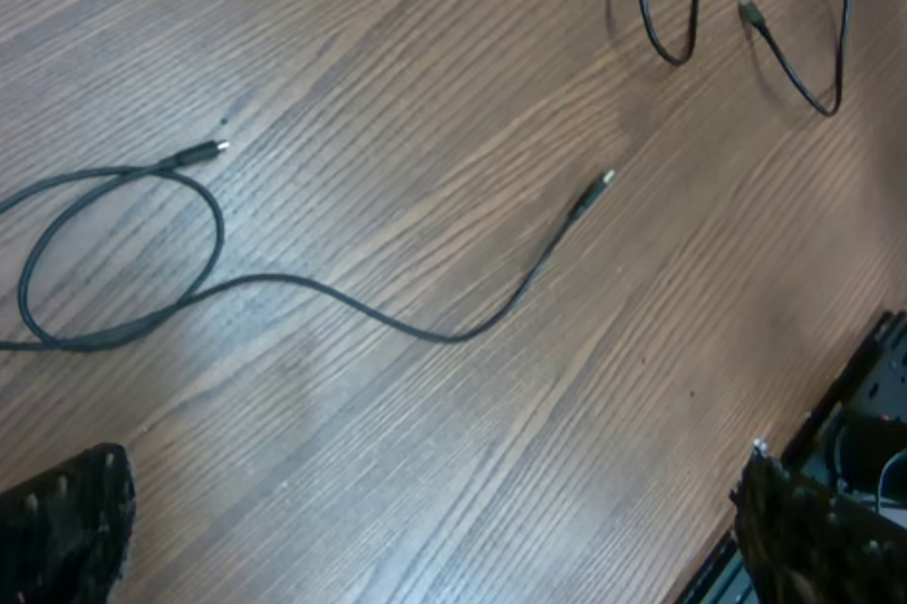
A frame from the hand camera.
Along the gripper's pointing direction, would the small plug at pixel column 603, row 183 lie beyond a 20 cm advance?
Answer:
Yes.
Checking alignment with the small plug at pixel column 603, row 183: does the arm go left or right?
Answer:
right
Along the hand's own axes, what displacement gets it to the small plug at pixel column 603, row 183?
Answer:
Right 12.2 cm / down 8.6 cm / forward 38.9 cm.
